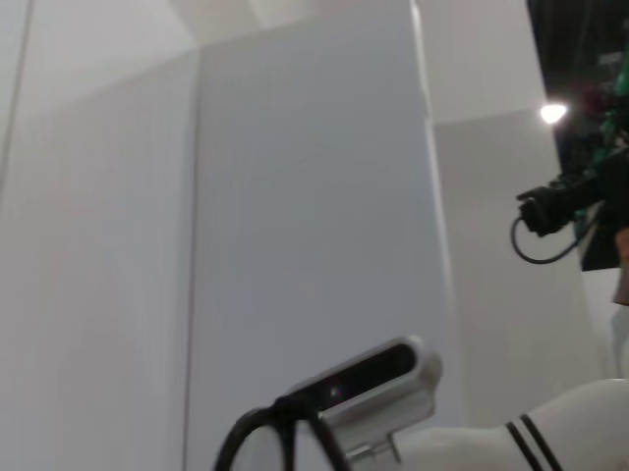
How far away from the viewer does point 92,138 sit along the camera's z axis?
0.74 metres

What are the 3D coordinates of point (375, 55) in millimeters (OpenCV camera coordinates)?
(111, -299, 980)

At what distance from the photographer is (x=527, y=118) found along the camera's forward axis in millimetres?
2087

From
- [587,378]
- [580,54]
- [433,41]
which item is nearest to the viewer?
[587,378]

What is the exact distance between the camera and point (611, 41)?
218.66 inches

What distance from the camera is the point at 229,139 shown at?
100.8 centimetres

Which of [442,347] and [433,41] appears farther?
[433,41]

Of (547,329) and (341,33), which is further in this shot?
(547,329)

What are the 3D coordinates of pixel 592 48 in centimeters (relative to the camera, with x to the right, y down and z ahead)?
(265.5, -177.9, 565.3)

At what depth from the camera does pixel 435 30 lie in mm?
2349

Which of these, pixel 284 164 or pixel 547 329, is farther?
pixel 547 329

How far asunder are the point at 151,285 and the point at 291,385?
236 mm

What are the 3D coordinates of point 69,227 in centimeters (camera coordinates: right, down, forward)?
(-26.7, -1.2, 67.6)

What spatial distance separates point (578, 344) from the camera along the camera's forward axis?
1692 mm

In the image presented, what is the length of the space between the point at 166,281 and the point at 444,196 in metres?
1.39

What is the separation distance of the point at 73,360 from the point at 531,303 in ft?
4.80

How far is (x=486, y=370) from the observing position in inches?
68.47

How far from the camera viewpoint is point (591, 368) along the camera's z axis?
1.65m

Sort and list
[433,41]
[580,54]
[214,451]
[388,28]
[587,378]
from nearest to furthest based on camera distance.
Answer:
[214,451], [388,28], [587,378], [433,41], [580,54]

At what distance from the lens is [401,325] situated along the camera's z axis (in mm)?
809

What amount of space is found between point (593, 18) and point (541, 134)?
398.2 cm

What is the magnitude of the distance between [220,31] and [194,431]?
0.91 metres

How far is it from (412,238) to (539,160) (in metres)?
1.34
